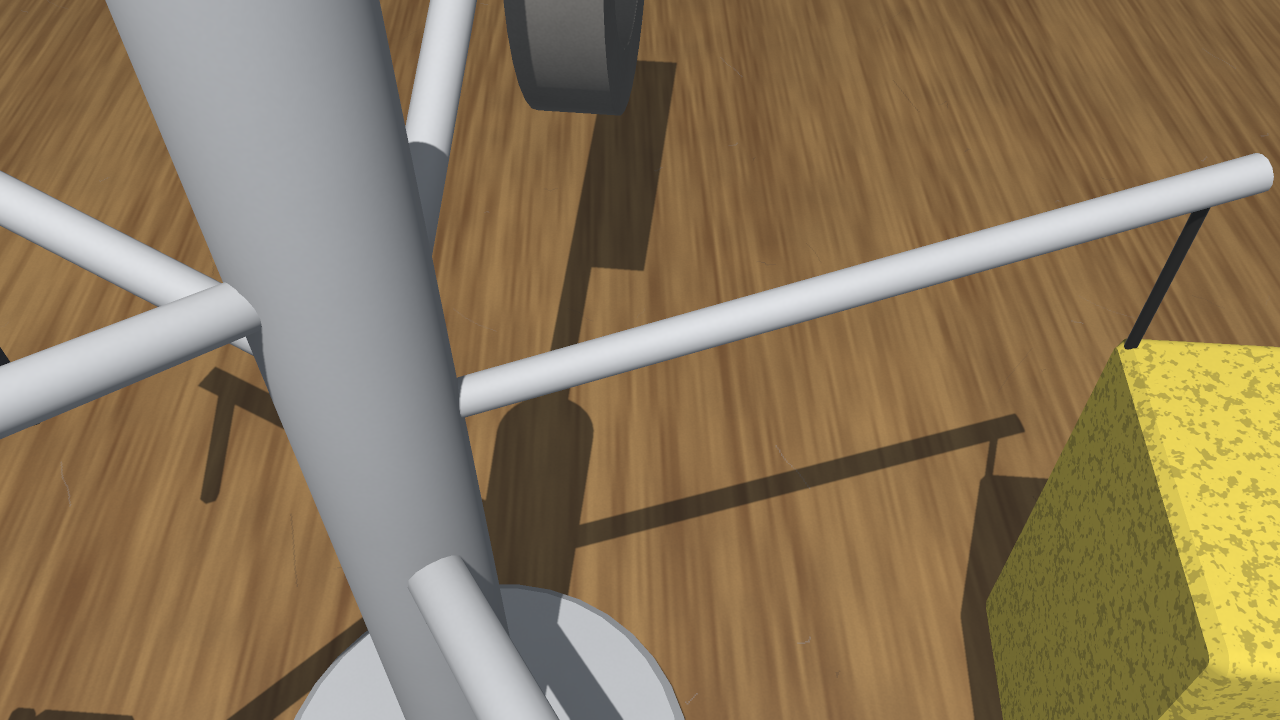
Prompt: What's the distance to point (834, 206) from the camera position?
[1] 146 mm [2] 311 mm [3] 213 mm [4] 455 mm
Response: 4

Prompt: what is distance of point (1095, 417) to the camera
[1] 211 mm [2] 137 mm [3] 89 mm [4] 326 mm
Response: 1

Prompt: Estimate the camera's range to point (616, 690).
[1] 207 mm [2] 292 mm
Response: 2

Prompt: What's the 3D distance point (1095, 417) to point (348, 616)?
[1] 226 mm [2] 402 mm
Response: 1

